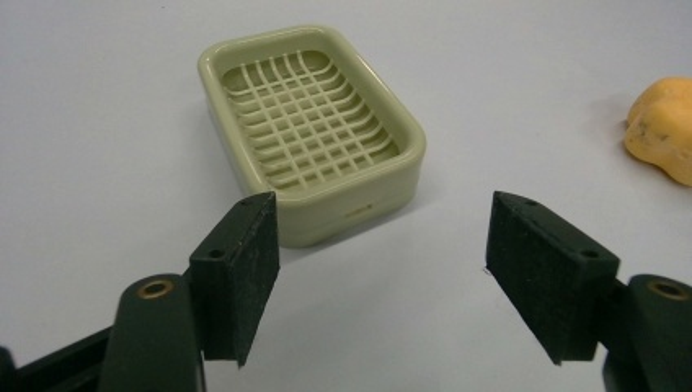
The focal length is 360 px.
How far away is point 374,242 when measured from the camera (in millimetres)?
166

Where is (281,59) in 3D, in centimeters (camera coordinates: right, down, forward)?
(-3.9, -8.2, 21.2)

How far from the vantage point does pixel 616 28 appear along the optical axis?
11.52 inches

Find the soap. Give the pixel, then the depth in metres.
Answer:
(663, 129), 0.184 metres

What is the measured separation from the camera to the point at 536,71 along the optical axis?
0.826ft

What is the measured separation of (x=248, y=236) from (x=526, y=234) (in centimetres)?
6.4

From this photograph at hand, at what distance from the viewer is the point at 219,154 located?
19.2 cm

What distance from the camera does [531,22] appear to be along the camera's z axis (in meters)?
0.291

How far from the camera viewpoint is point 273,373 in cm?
13.2

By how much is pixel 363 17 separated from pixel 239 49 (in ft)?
0.411

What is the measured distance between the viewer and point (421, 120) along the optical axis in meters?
0.216

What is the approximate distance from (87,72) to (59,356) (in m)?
0.230

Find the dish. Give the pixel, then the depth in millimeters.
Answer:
(315, 129), 187 millimeters

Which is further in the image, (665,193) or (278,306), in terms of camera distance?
(665,193)

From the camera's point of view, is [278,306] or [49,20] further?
[49,20]

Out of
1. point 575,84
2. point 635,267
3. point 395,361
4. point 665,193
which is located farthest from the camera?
point 575,84

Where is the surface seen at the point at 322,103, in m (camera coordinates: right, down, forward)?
(-0.014, -0.053, 0.203)

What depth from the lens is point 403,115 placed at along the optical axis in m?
0.170

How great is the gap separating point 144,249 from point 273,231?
0.096m
